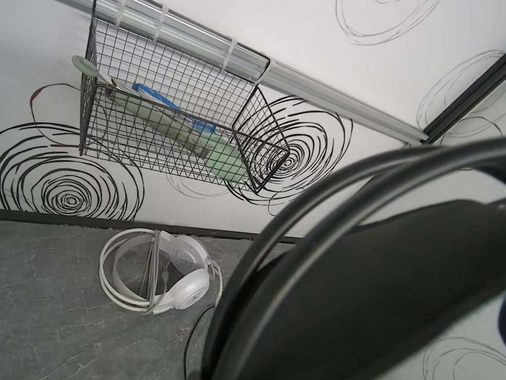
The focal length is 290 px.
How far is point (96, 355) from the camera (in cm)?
49.4
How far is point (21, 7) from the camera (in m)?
0.374
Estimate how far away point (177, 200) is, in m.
0.718
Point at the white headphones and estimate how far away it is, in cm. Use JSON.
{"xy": [186, 251], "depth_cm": 61.9}
